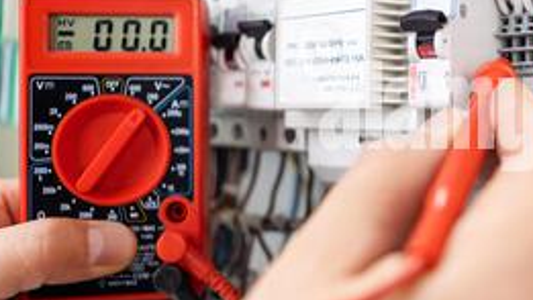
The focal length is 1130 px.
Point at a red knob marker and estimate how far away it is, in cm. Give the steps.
Location: (111, 150)
Edges: (54, 160), (168, 139)
Size in the image = √((168 - 54)² + (160 - 139)²) = 116 px
Real size ≈ 4.9 cm
Depth = focal length · real size / size in the image = 1130 · 4.9 / 116 = 47.7 cm
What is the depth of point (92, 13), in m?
0.478
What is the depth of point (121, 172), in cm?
47.6
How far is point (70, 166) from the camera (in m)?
0.469
